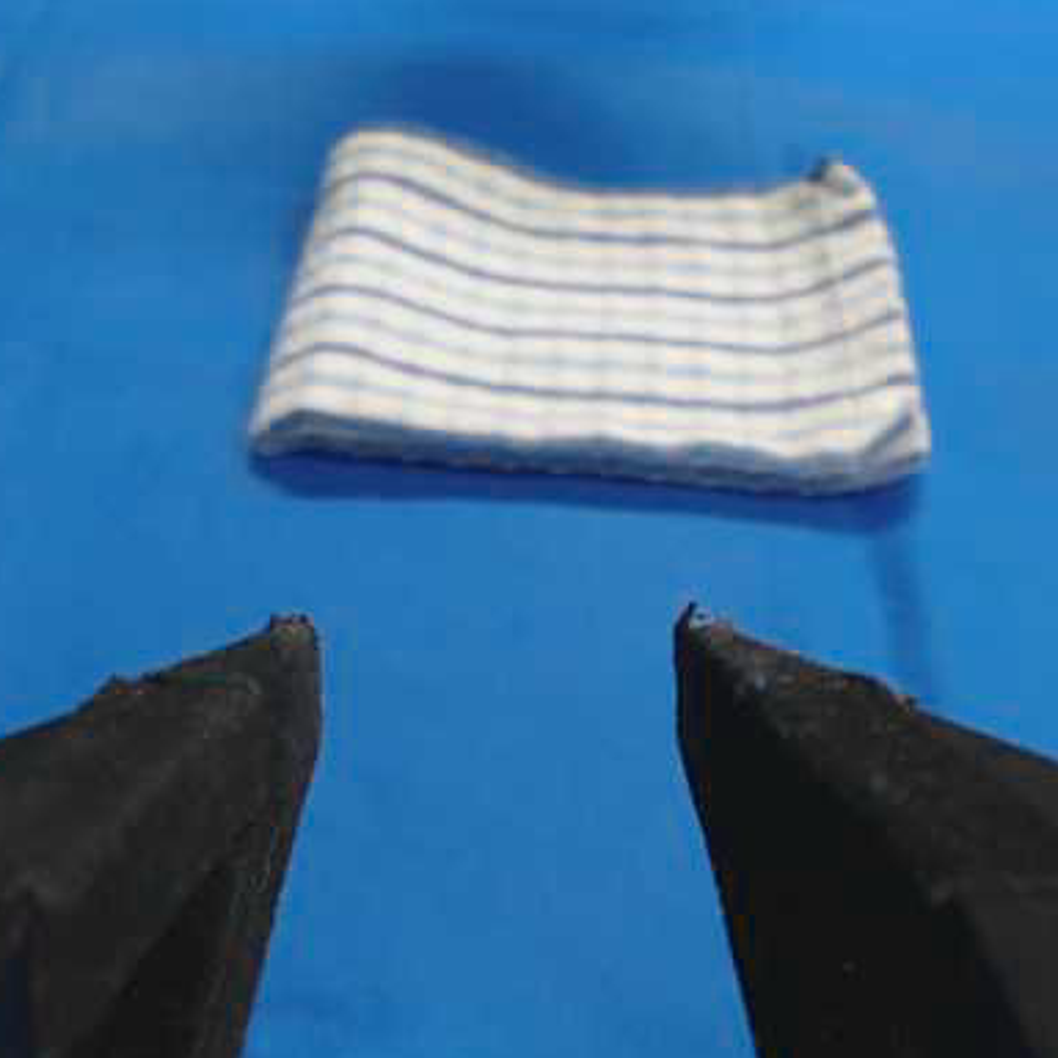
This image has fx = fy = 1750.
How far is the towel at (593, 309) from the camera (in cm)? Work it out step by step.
True size: about 17.3 cm
Edge pixels: (294, 288), (910, 333)
Size in the image = sqrt((910 - 294)^2 + (333 - 288)^2) = 618 px
Depth = focal length * true size / size in the image = 1750 * 17.3 / 618 = 49.0 cm
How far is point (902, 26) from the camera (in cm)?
65.8
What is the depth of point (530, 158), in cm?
58.1
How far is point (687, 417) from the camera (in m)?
0.475
